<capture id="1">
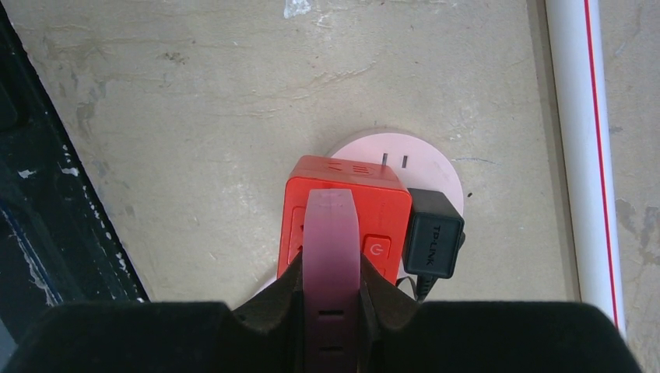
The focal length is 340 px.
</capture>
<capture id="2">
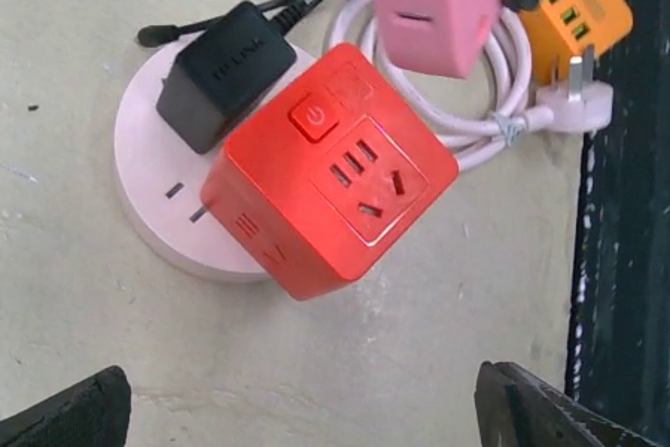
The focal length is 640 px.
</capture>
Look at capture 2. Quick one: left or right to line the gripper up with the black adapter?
Left
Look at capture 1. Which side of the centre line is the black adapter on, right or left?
Right
